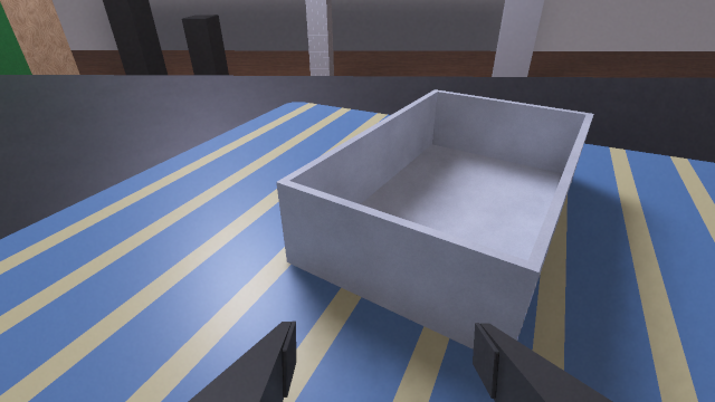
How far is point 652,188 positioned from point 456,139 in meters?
0.148

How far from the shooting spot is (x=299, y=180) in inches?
7.61

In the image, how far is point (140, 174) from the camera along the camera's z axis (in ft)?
0.994

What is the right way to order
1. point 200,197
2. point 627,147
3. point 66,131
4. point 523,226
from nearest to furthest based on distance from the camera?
1. point 523,226
2. point 200,197
3. point 627,147
4. point 66,131

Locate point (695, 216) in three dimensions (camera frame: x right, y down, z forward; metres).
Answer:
(0.221, 0.010, 0.249)

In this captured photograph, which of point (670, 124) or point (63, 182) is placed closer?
point (63, 182)

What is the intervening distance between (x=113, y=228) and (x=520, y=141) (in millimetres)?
296

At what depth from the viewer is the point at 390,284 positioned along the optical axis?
173 mm

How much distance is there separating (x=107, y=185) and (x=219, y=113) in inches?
6.79

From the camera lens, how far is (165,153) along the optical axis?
0.339 metres

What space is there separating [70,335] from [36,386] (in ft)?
0.081

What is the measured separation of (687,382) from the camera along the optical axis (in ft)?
0.489

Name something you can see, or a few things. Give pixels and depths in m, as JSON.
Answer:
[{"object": "bin", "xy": [447, 188], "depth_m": 0.276}]

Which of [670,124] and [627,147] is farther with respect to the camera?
[670,124]

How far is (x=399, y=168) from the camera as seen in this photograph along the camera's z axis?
0.296 metres

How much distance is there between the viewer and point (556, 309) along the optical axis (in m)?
0.181

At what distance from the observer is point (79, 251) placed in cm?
22.0

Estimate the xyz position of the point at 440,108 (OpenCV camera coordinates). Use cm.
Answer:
(7.1, -7.9, 32.5)
